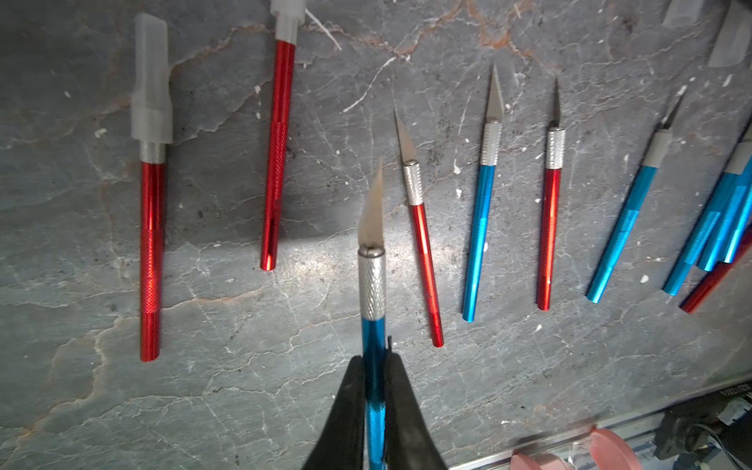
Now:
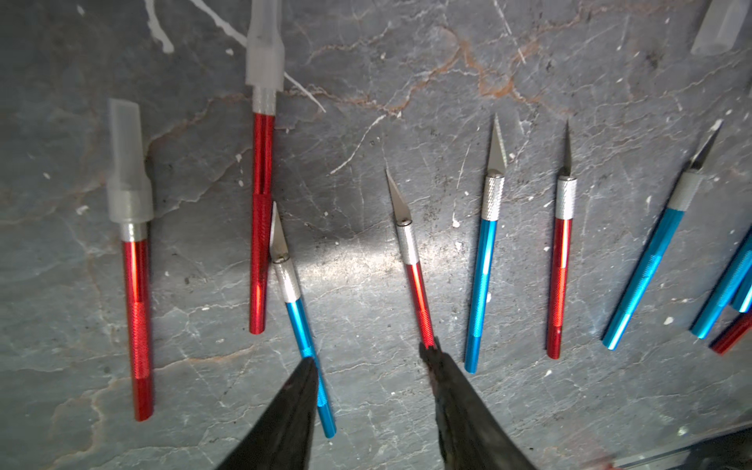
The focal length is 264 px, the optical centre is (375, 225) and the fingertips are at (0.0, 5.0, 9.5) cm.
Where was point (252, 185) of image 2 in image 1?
[270, 115]
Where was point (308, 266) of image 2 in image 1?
[318, 205]
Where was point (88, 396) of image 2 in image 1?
[92, 336]
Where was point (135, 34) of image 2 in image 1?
out of view
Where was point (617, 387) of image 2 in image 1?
[600, 345]
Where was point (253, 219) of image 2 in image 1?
[270, 151]
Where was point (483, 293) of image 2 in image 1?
[481, 241]
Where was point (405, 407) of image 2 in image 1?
[405, 359]
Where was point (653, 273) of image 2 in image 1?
[631, 228]
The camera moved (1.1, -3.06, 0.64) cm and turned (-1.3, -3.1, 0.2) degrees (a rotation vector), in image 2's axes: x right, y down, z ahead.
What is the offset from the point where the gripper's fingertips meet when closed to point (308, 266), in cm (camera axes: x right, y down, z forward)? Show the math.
Match in image 1: (318, 205)
Lens distortion: small
Corrected for the turn = (318, 205) rotated by (1.3, 3.1, -0.2) degrees = (333, 199)
Disparity in y = 199 - 266 = -67 px
Pixels from centre = 199 - 225 = -26 px
Depth = (focal length * move down - pixels from centre * move ahead) / disparity = (264 * (-3.06) - (-26) * 0.64) / (-67) = (-807.84 - (-16.64)) / (-67) = -791.2 / (-67) = 11.8 cm
Right of the camera = (x - centre x) * depth / focal length = (308 - 375) * 11.8 / 264 = -3.0 cm
Down from the camera = (y - centre y) * depth / focal length = (266 - 225) * 11.8 / 264 = 1.8 cm
Offset = (right, down, depth) - fingertips = (-3.0, 1.8, 11.8) - (0.0, 5.0, 9.5) = (-3.0, -3.2, 2.3) cm
Between the fingers? no
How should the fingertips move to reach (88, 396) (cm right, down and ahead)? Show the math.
Match in image 1: (92, 336)
Lens distortion: small
Corrected for the turn = (92, 336) rotated by (1.3, 3.1, -0.2) degrees = (124, 324)
Disparity in y = 324 - 396 = -72 px
Pixels from centre = 324 - 225 = 99 px
Depth = (focal length * move down - pixels from centre * move ahead) / disparity = (264 * (-3.06) - 99 * 0.64) / (-72) = (-807.84 - 63.36) / (-72) = -871.2 / (-72) = 12.1 cm
Right of the camera ~ -13.2 cm
Down from the camera ~ 7.4 cm
Offset = (right, down, depth) - fingertips = (-13.2, 7.4, 12.1) - (0.0, 5.0, 9.5) = (-13.2, 2.4, 2.6) cm
Between the fingers? no
